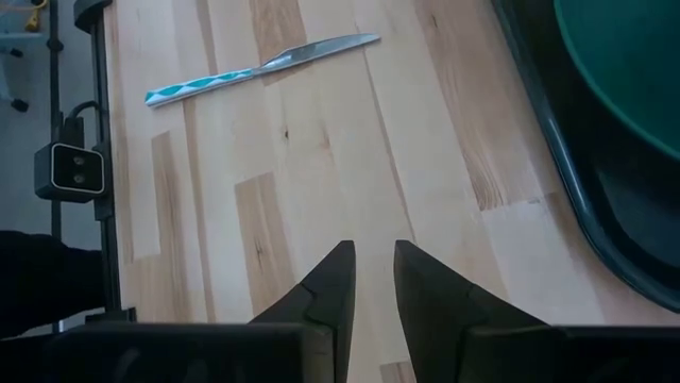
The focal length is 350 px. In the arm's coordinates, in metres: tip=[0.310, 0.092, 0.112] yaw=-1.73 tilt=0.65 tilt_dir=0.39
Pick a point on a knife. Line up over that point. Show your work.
Knife: pixel (303, 53)
Where the gripper would land: (428, 256)
Offset right in the picture ≈ -0.093 m
Offset up in the picture ≈ 0.161 m
Picture right, in the arm's axes = (cos(yaw), sin(yaw)) = (cos(-1.73), sin(-1.73)) = (-0.159, -0.987)
Picture up, in the arm's axes = (-sin(yaw), cos(yaw)) = (0.987, -0.159)
Move = offset right × picture right + offset up × picture up = -0.093 × (-0.159, -0.987) + 0.161 × (0.987, -0.159) = (0.174, 0.066) m
New position = tip + move = (0.310, 0.092) + (0.174, 0.066) = (0.484, 0.158) m
Length of the move = √(0.174² + 0.066²) = 0.186 m
Lined up already (within 0.02 m)? 0.186 ≥ 0.02, so no
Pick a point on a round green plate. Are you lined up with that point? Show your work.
Round green plate: pixel (619, 32)
Where the gripper would land: (428, 256)
Offset right in the picture ≈ 0.114 m
Offset up in the picture ≈ 0.125 m
Picture right, in the arm's axes = (cos(yaw), sin(yaw)) = (cos(-1.73), sin(-1.73)) = (-0.159, -0.987)
Picture up, in the arm's axes = (-sin(yaw), cos(yaw)) = (0.987, -0.159)
Move = offset right × picture right + offset up × picture up = 0.114 × (-0.159, -0.987) + 0.125 × (0.987, -0.159) = (0.105, -0.132) m
New position = tip + move = (0.310, 0.092) + (0.105, -0.132) = (0.415, -0.040) m
Length of the move = √(0.105² + (-0.132)²) = 0.169 m
Lined up (within 0.02 m)? 0.169 ≥ 0.02, so no
